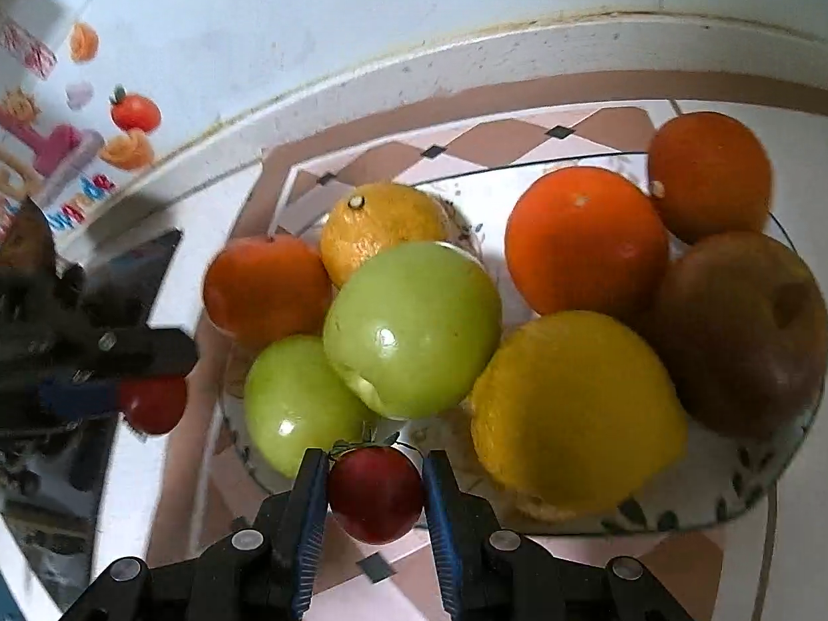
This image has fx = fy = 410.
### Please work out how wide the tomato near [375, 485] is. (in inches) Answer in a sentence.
That'd be about 1.1 inches.

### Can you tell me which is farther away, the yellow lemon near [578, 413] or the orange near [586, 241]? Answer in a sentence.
The more distant is the orange.

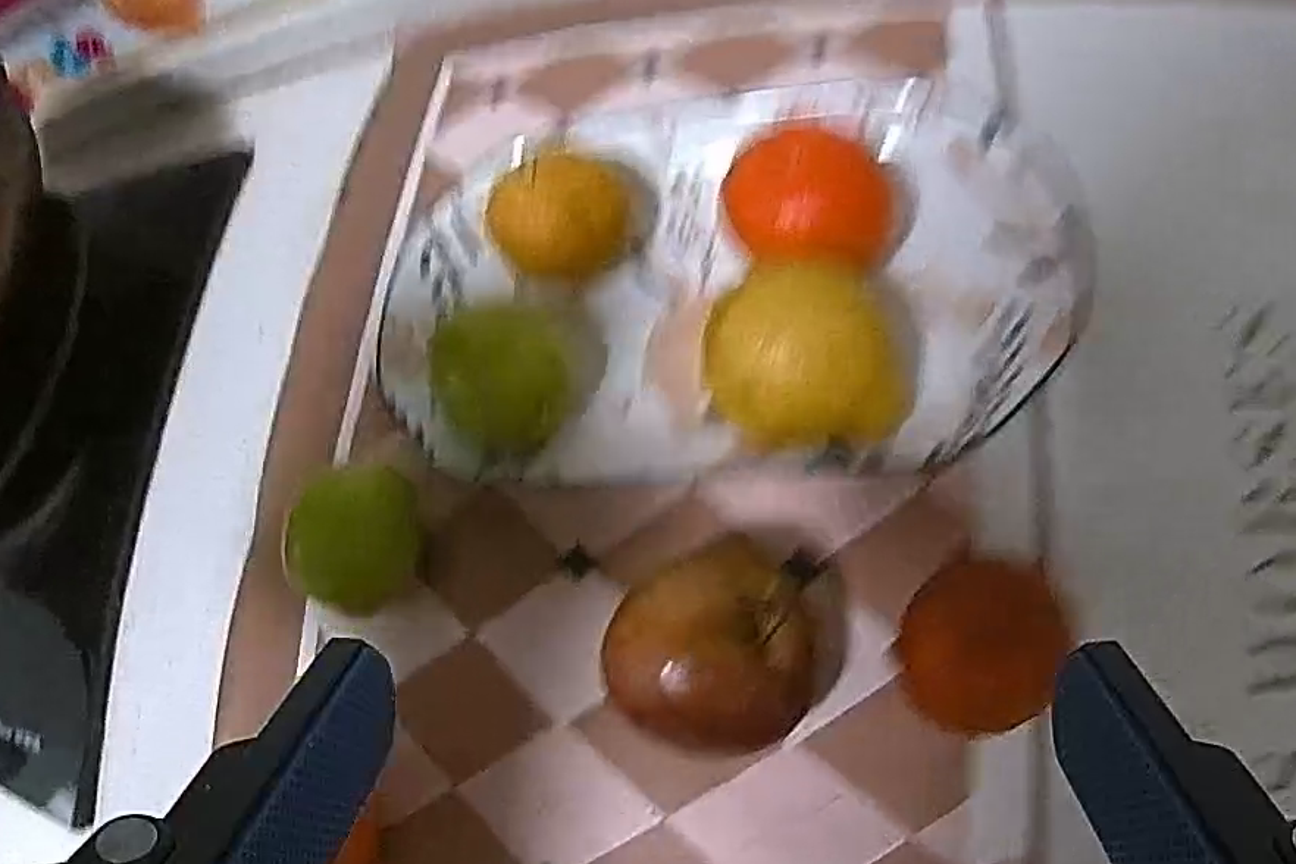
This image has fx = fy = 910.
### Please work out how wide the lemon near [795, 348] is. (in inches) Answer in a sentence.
That'd be about 2.4 inches.

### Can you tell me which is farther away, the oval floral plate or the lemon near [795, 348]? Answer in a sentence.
The more distant is the oval floral plate.

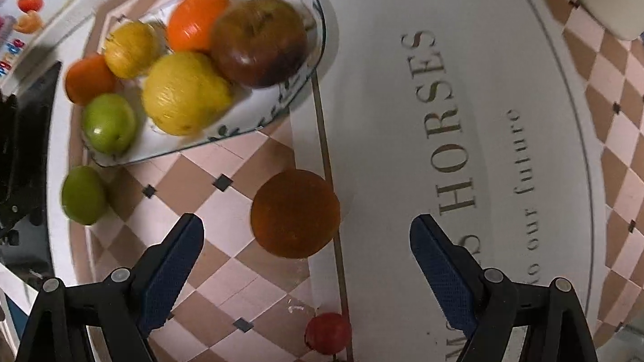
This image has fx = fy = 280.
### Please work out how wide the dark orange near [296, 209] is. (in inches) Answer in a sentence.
That'd be about 2.1 inches.

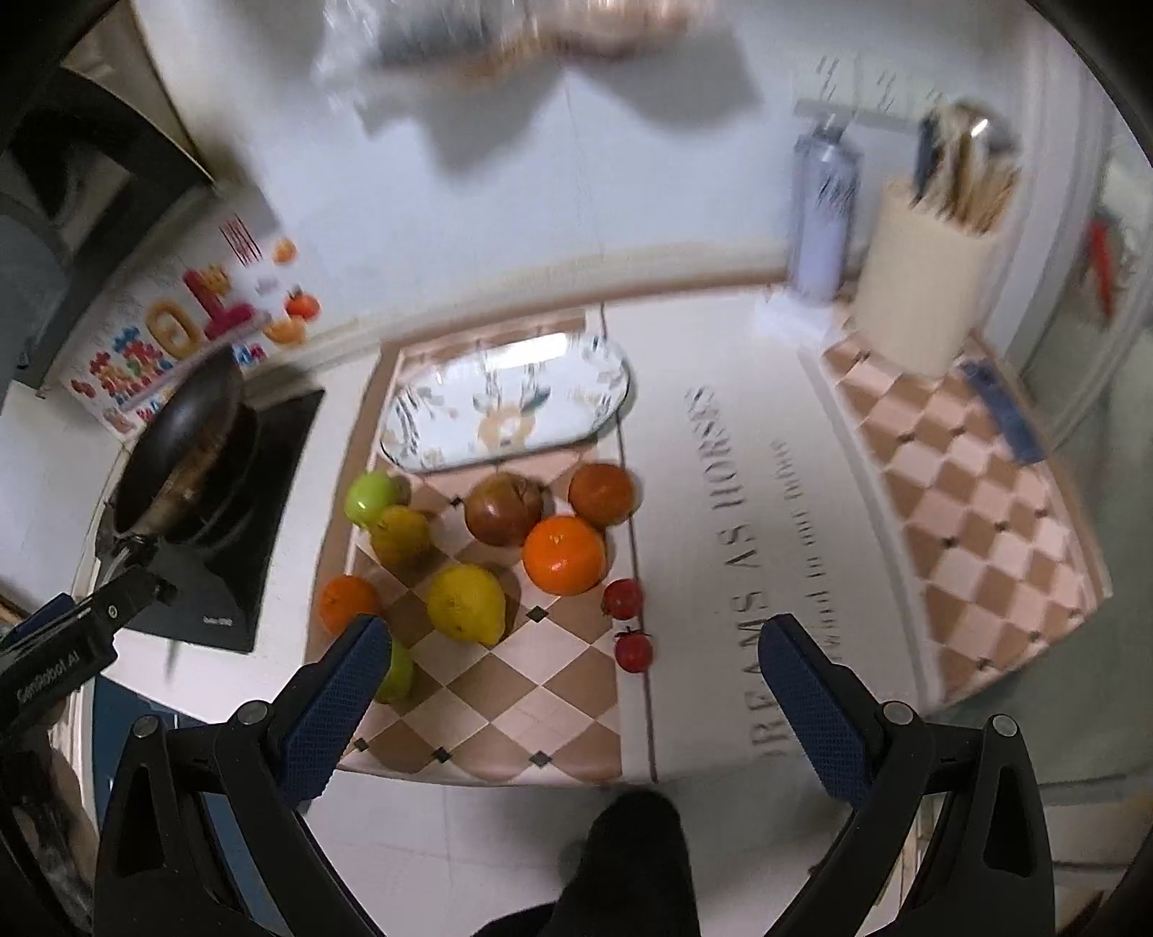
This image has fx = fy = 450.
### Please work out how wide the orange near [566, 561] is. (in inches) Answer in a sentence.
That'd be about 2.5 inches.

